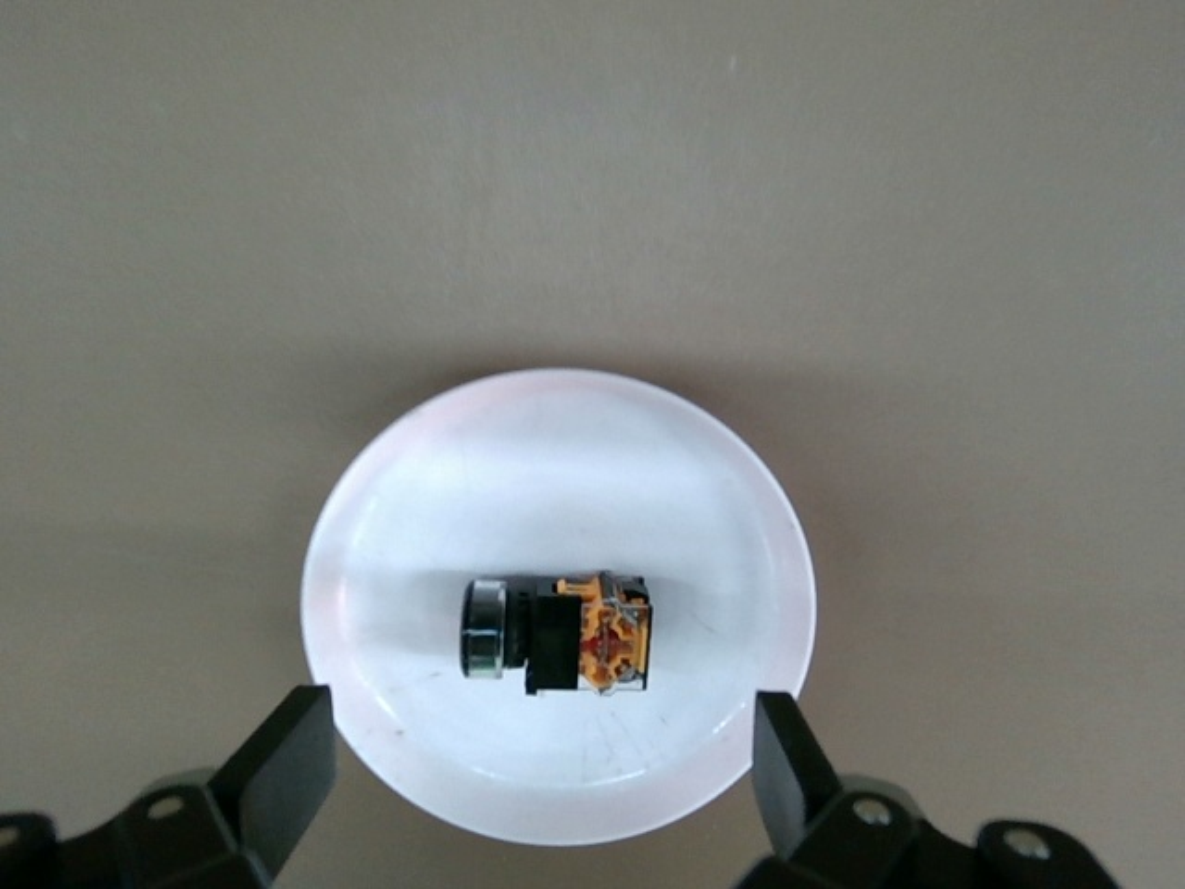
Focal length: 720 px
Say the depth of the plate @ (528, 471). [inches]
10.3 inches
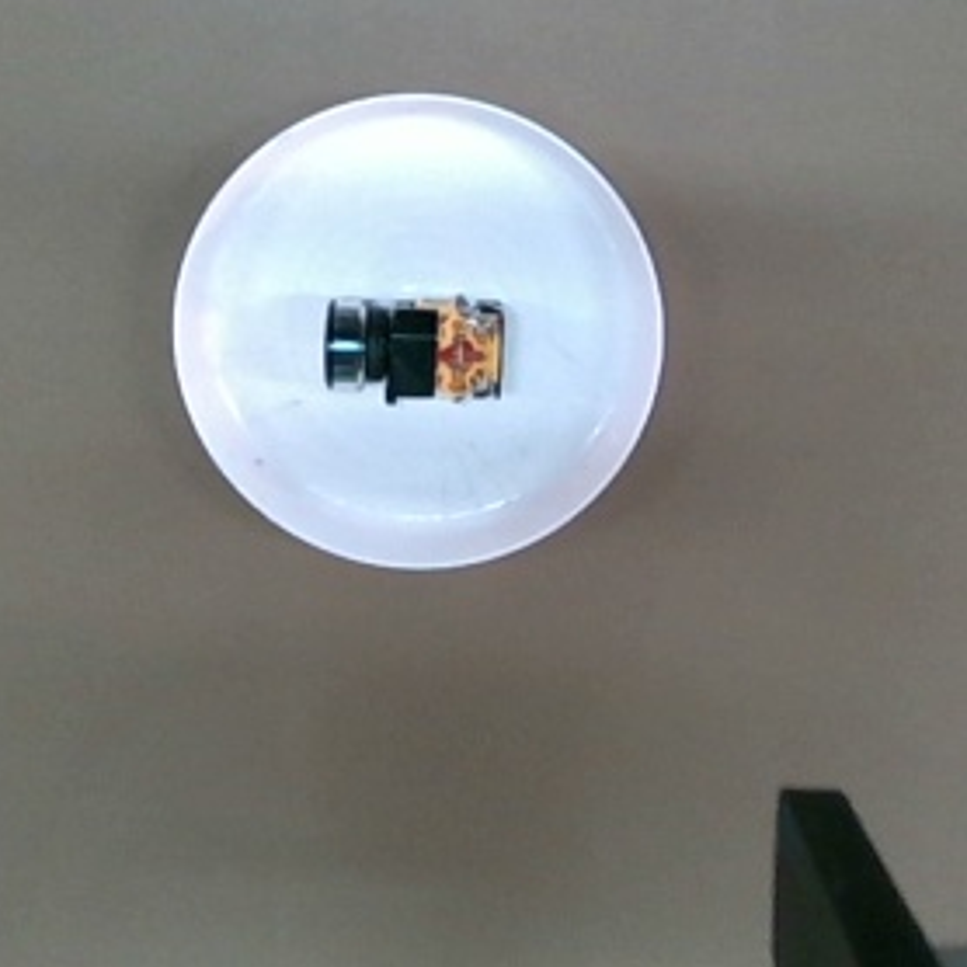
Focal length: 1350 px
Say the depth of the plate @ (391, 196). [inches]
20.0 inches
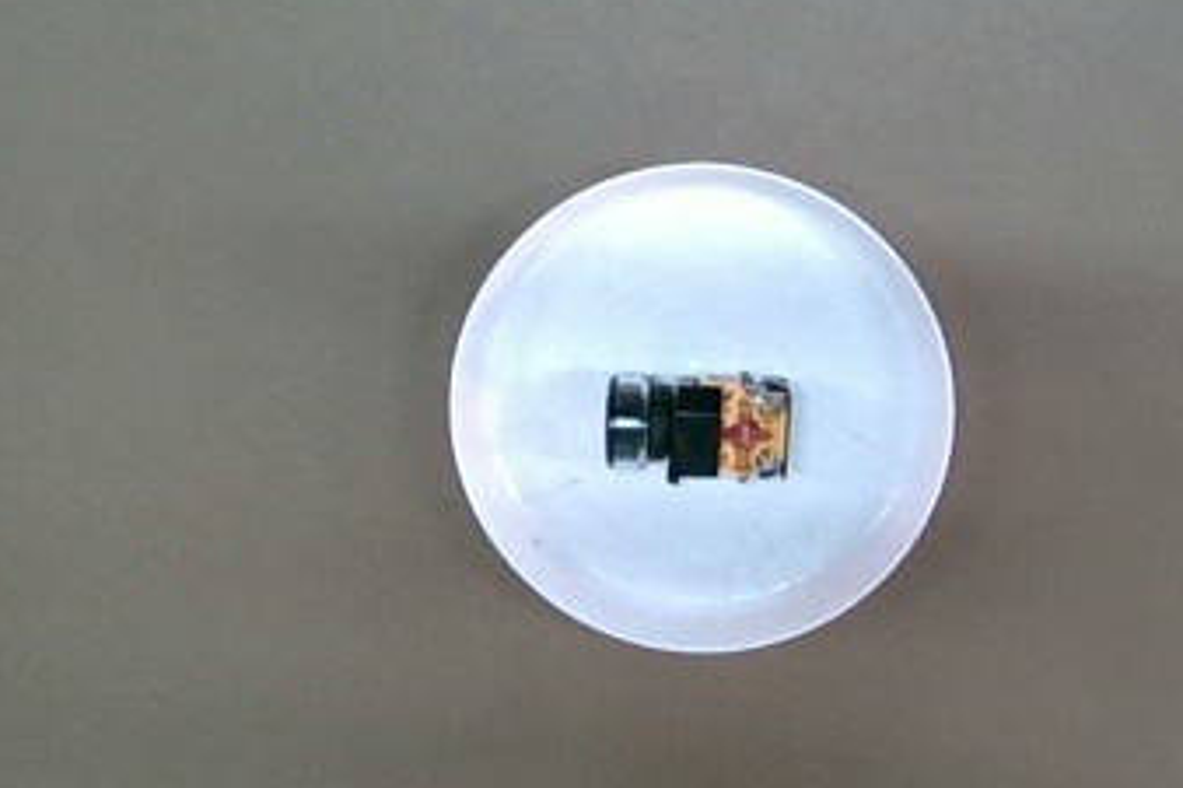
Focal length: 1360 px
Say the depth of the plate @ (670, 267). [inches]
19.5 inches
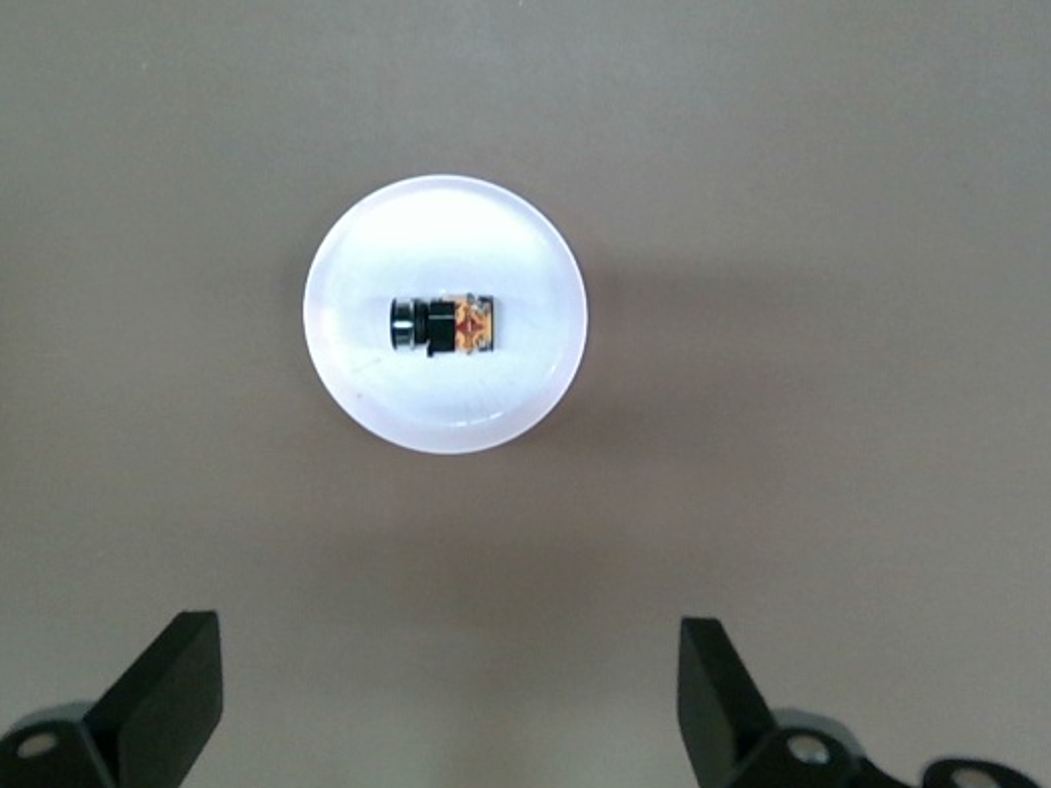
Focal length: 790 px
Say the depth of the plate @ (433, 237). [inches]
20.0 inches
